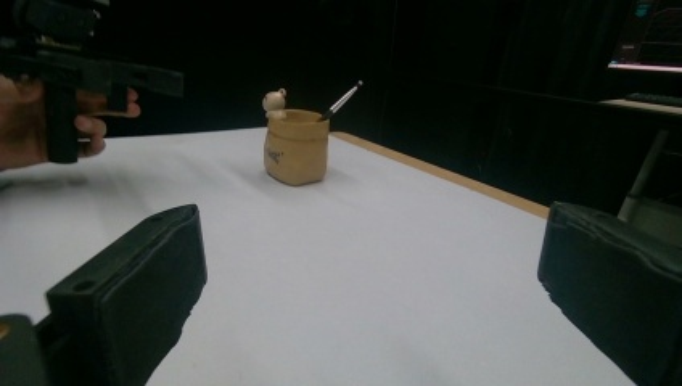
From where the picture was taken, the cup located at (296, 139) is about 39.9 cm away.
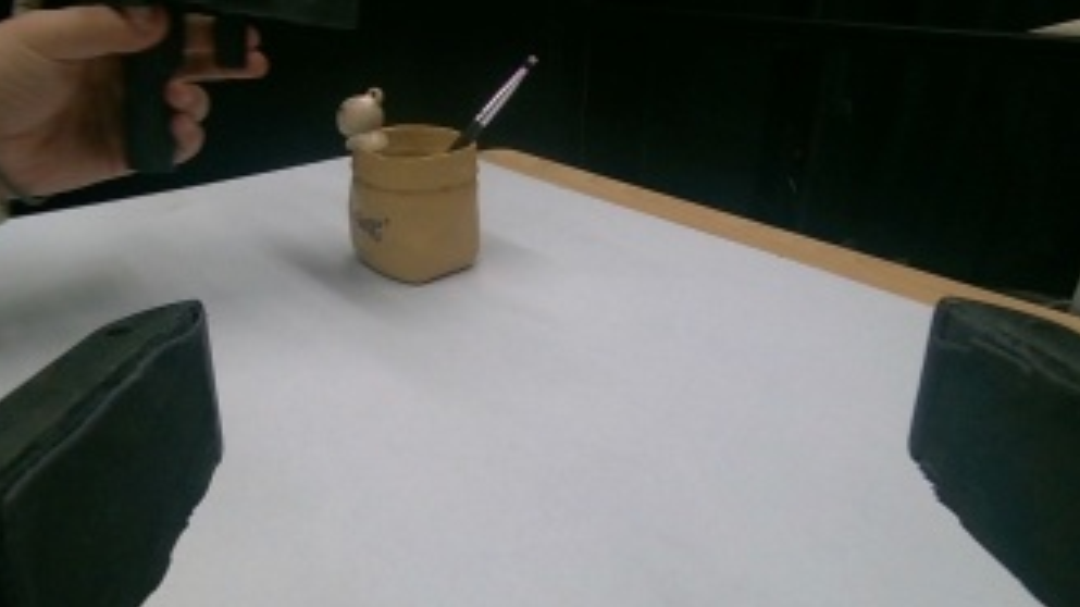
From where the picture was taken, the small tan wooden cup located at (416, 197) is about 39.7 cm away.
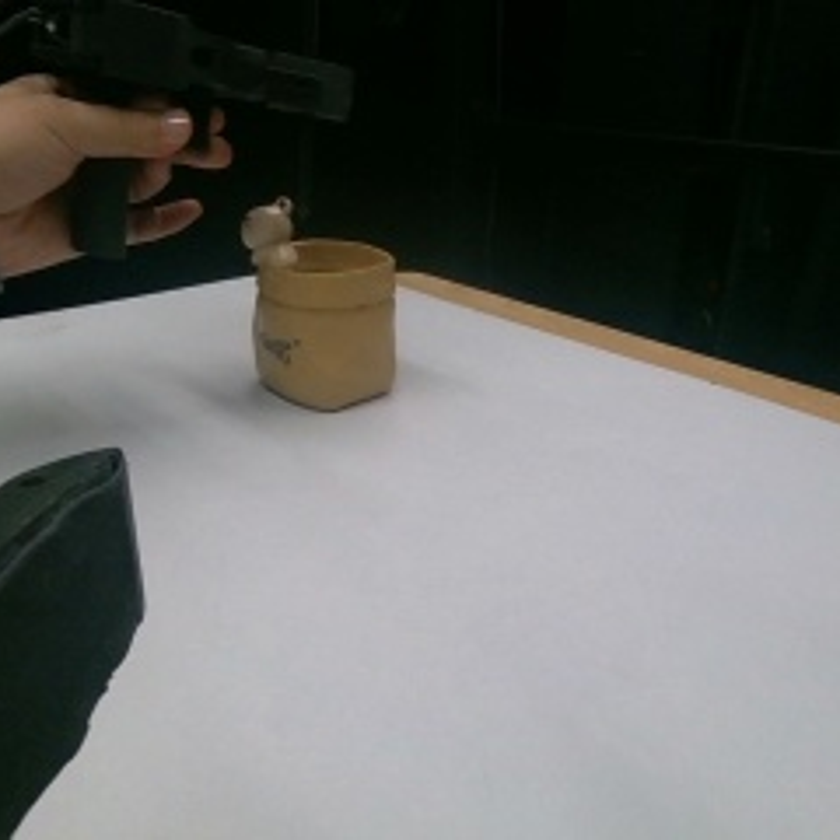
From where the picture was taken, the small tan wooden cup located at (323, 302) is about 38.8 cm away.
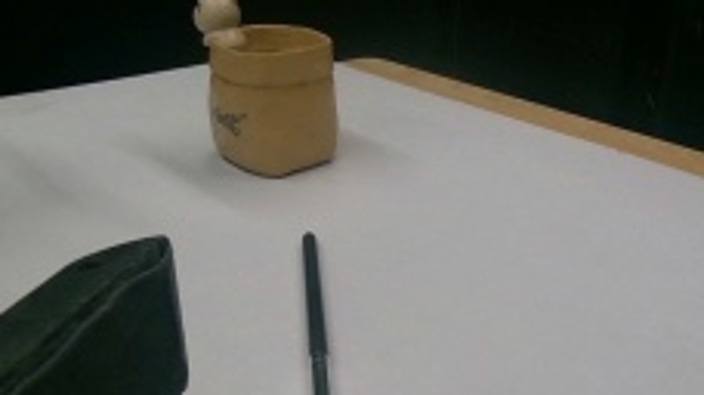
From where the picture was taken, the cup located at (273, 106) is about 39.0 cm away.
